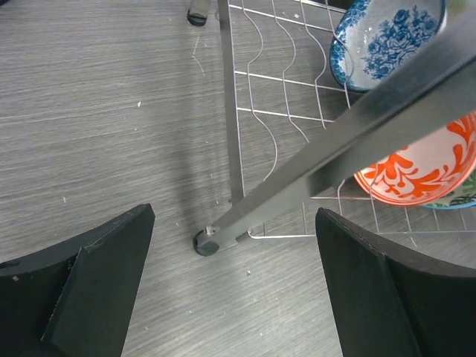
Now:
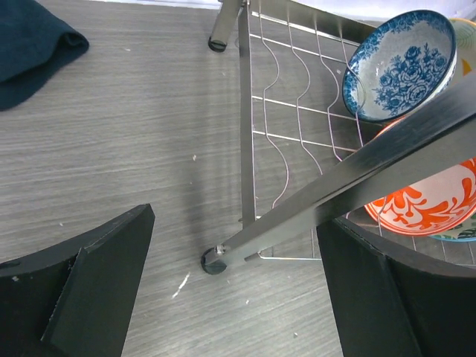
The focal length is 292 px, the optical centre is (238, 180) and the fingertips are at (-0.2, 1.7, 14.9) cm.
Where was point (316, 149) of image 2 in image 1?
[304, 123]
